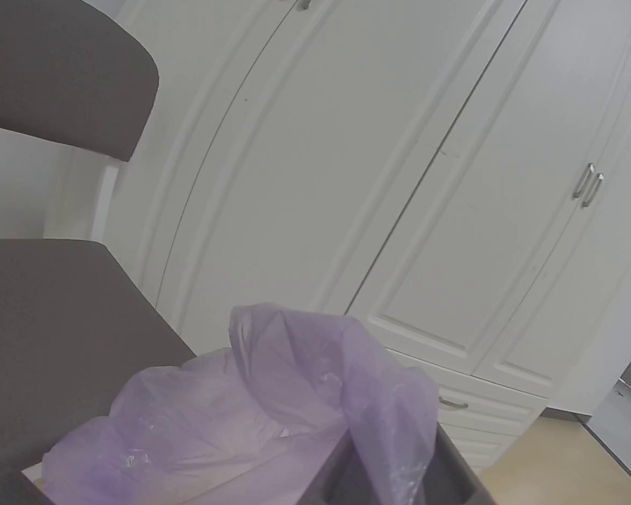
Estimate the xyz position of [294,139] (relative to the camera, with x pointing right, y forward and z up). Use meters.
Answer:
(-0.047, 0.523, 0.214)

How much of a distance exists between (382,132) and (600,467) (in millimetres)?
2288

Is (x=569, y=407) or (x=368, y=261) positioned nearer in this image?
(x=368, y=261)

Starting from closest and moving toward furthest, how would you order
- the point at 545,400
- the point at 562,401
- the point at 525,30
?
the point at 525,30
the point at 545,400
the point at 562,401

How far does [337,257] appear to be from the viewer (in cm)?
57.8

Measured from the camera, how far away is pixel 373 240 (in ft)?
1.843

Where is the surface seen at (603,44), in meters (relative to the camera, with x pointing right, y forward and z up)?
(0.697, 0.363, 0.574)

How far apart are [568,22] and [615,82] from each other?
0.708ft

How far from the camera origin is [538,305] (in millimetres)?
572

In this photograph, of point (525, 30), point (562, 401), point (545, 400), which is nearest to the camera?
point (525, 30)

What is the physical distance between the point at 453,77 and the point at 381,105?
164 mm

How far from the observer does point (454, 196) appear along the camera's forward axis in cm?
52.3

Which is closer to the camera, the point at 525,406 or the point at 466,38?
the point at 466,38

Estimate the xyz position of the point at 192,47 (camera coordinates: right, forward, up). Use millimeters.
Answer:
(-272, 490, 402)

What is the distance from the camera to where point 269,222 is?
1.869 ft

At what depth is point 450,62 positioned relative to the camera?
45.1 centimetres

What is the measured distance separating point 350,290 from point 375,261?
0.085 meters

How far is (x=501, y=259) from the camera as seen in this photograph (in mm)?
549

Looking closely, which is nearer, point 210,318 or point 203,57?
point 203,57

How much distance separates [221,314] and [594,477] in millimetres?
2098

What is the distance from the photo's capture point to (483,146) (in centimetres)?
48.9

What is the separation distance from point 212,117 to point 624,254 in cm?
114.4

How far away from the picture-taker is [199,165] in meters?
0.550
